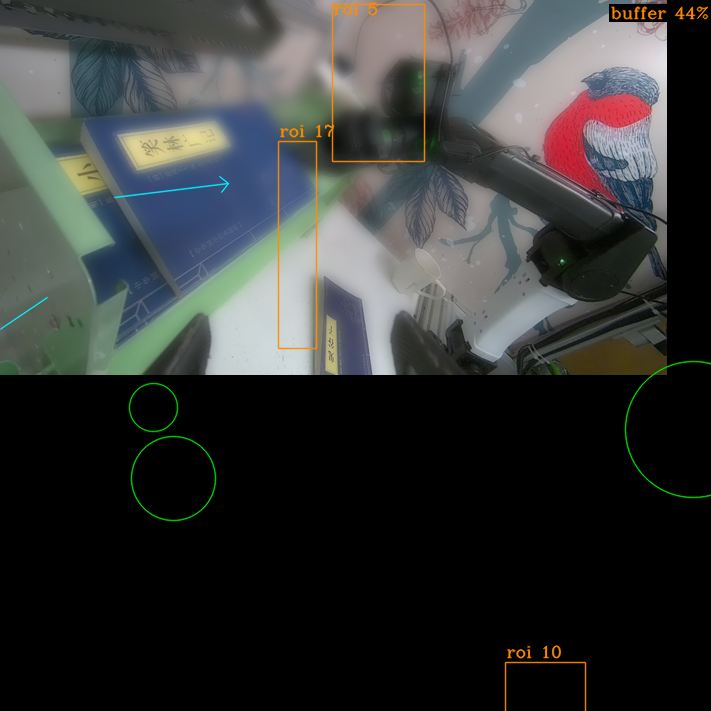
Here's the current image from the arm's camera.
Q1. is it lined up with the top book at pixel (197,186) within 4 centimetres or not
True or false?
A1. False.

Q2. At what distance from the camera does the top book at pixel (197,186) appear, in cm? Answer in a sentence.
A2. Seen from the camera, the top book at pixel (197,186) lies at a depth of 21.2 centimetres.

